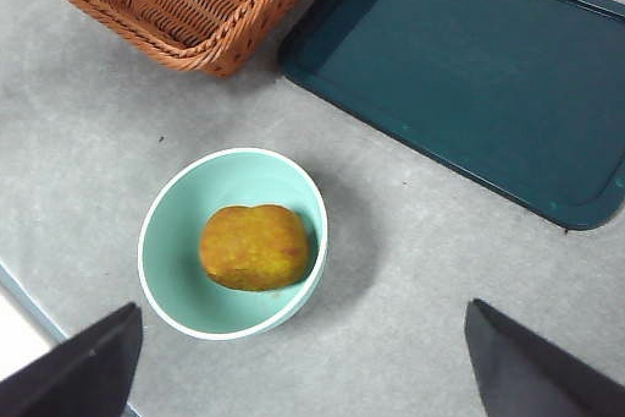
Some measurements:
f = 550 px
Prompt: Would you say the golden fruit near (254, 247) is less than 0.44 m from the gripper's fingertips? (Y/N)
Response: Y

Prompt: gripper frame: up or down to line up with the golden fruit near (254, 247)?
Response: down

